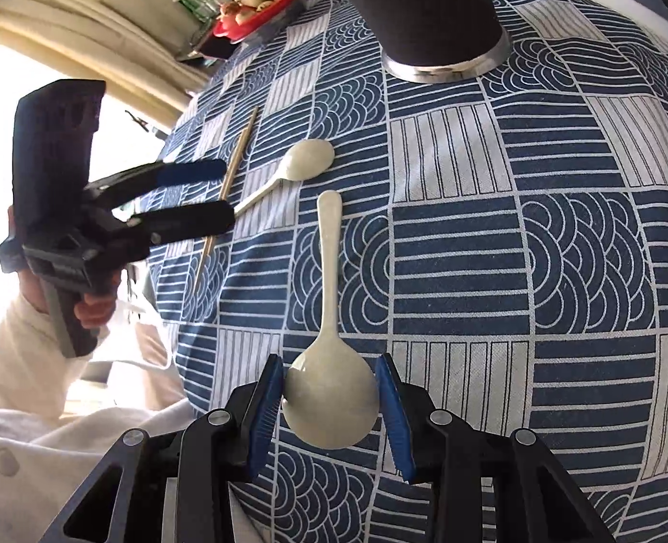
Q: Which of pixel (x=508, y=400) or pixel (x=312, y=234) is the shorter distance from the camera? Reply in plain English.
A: For pixel (x=508, y=400) versus pixel (x=312, y=234), closer to the camera is pixel (x=508, y=400).
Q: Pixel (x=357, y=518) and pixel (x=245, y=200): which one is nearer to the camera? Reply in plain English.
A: Checking pixel (x=357, y=518) against pixel (x=245, y=200), the one with less depth is pixel (x=357, y=518).
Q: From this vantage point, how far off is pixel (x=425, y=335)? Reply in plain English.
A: The camera depth at pixel (x=425, y=335) is 14.1 cm.
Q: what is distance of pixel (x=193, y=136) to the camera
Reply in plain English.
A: Pixel (x=193, y=136) appears at a camera distance of 40.0 cm.
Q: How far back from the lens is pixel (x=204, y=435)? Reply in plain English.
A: Pixel (x=204, y=435) lies at roughly 6.4 cm from the camera.
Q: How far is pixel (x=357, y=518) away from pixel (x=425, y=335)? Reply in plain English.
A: The vector from pixel (x=357, y=518) to pixel (x=425, y=335) has a length of 11.4 cm.
